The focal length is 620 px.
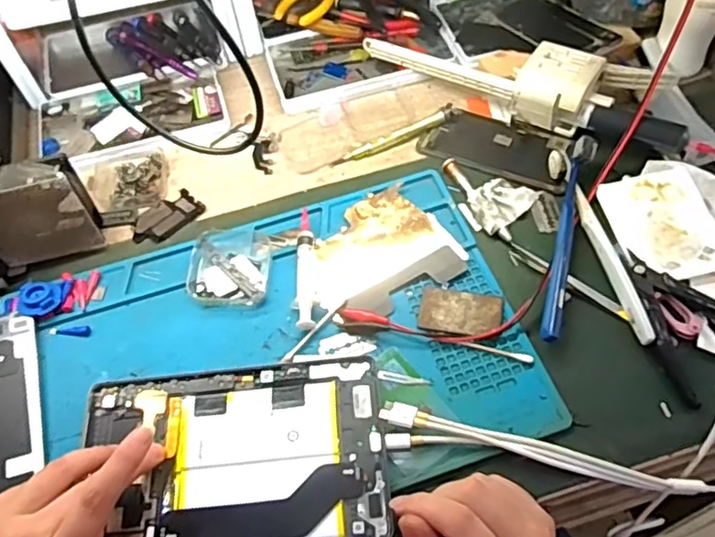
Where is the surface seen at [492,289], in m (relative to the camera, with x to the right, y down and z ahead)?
(0.104, 0.016, 0.482)

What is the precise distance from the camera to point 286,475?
15.94 inches

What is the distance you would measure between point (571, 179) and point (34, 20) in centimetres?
50.7

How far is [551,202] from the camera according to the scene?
52.8 cm

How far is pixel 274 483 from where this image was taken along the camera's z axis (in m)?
0.402

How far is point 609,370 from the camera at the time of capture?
441 millimetres

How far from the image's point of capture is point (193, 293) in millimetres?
490

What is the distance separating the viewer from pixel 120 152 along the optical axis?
589 millimetres

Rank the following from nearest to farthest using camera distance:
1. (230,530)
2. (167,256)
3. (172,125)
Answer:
(230,530), (167,256), (172,125)

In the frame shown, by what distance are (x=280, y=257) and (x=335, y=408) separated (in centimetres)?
13.8

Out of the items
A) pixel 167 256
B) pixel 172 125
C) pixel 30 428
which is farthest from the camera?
pixel 172 125

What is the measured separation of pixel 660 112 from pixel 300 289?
0.363 m

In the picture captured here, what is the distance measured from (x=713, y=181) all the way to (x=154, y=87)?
0.528 meters

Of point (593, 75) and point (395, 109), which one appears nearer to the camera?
point (593, 75)

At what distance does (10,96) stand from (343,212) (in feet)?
1.237

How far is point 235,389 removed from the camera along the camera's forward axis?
0.443 m

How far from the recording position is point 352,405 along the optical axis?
1.408ft

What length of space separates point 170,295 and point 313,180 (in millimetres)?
164

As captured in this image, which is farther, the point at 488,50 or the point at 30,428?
the point at 488,50

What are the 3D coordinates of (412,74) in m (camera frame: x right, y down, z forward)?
(0.054, -0.190, 0.623)

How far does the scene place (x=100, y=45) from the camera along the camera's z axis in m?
0.687

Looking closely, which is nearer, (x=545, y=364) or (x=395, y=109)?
(x=545, y=364)

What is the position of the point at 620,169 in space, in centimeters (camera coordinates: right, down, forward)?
(22.5, -8.4, 53.9)
